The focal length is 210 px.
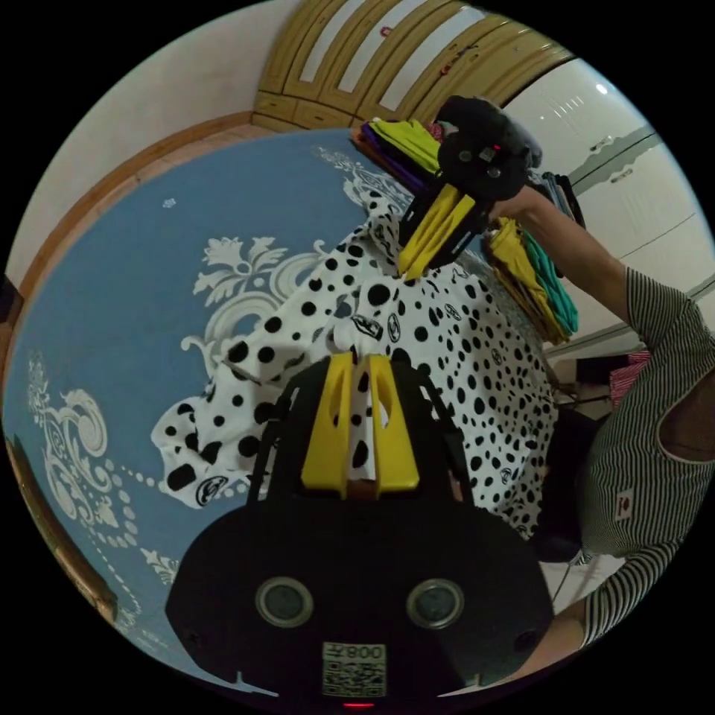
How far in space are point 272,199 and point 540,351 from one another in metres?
0.778

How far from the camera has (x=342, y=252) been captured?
0.944ft

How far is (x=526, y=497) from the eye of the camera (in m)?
0.315

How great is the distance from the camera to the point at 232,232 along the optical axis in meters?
0.230

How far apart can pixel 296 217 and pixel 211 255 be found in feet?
0.482

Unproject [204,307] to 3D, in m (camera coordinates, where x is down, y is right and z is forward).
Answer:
(-0.067, -0.184, 0.202)

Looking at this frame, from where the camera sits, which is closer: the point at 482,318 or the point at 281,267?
the point at 281,267

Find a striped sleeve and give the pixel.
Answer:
(655, 328)

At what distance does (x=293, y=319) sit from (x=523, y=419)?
49.9 cm

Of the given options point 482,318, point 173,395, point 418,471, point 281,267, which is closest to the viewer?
point 418,471

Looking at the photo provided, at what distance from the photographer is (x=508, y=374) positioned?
1.277 ft

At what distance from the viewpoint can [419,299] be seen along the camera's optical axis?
1.049 ft

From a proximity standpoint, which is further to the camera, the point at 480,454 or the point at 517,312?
the point at 517,312

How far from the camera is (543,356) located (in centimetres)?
50.3

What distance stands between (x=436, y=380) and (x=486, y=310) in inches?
8.93

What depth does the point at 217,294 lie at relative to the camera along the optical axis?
21.0 cm

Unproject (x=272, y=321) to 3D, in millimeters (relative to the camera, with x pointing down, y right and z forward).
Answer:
(-50, -103, 230)

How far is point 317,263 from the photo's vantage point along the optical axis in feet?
0.907

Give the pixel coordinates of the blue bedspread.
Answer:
[134, 246]

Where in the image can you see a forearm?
[574,246]
